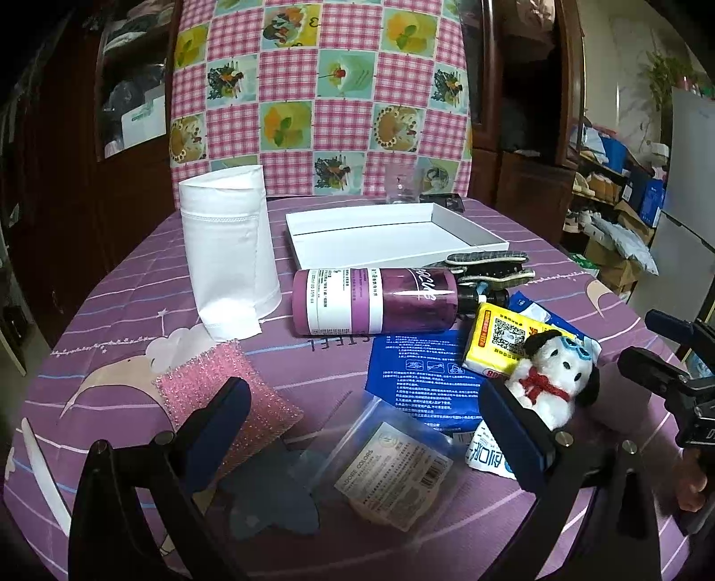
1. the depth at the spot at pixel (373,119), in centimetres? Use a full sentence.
In camera coordinates, the spot at pixel (373,119) has a depth of 50.8 centimeters.
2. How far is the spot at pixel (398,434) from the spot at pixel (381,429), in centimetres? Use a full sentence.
The Euclidean distance from the spot at pixel (398,434) to the spot at pixel (381,429) measures 1.0 centimeters.
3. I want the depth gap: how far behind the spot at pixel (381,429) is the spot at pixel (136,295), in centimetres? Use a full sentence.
From the viewpoint, the spot at pixel (136,295) is farther than the spot at pixel (381,429) by approximately 13.5 centimeters.
